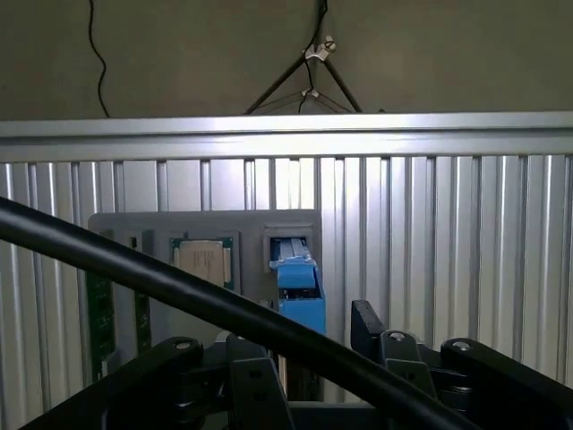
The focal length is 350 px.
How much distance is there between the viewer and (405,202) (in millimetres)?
312

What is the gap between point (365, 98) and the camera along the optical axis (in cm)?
114.0

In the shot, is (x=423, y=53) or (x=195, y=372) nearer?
(x=195, y=372)

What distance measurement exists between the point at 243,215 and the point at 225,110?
0.901m

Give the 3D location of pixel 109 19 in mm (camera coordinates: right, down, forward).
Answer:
(-573, -648, 1131)

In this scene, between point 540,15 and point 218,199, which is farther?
point 540,15

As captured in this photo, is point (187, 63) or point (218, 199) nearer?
point (218, 199)

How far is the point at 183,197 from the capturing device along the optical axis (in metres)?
0.314

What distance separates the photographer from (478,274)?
1.031 feet

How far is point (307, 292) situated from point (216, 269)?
0.153m

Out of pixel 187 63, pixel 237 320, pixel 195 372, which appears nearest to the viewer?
pixel 237 320

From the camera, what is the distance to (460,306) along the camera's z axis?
1.037ft

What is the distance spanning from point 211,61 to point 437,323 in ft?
3.536

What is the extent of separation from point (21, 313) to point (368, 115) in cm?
36.6

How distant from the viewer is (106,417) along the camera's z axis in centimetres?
7.1

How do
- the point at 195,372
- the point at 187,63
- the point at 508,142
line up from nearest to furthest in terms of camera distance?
1. the point at 195,372
2. the point at 508,142
3. the point at 187,63

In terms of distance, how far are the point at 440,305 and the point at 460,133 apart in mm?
154

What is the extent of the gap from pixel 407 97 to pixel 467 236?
951 mm

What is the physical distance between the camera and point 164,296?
0.220 feet

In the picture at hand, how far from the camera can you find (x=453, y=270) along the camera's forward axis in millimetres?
314

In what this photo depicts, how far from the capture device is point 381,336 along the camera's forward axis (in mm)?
110

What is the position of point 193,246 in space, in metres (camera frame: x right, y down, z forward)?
(-0.077, 0.023, 0.295)

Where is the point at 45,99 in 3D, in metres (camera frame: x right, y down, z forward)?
(-0.789, -0.389, 1.140)
